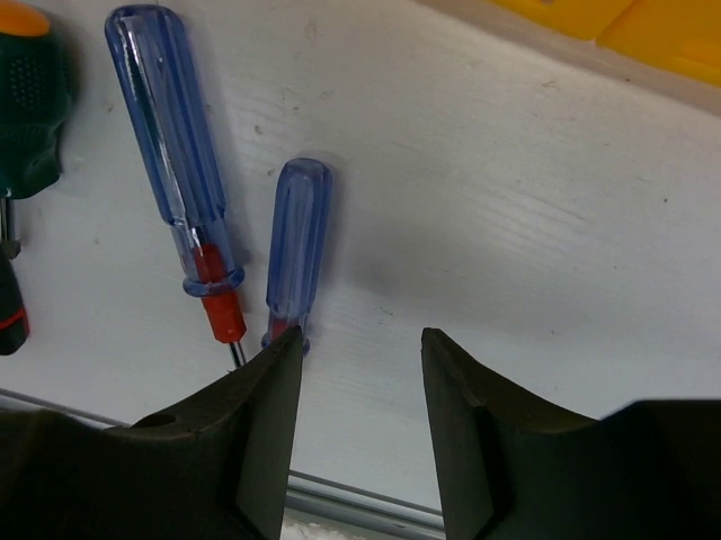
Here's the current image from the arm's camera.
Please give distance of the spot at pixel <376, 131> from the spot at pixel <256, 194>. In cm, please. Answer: 5.1 cm
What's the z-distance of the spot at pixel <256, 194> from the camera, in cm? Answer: 16.7 cm
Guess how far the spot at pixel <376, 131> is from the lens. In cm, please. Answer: 15.3 cm
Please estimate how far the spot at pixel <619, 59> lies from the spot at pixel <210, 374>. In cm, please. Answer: 20.6 cm
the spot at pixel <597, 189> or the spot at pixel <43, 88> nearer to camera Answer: the spot at pixel <43, 88>
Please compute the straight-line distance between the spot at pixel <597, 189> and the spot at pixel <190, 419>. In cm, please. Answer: 15.1 cm
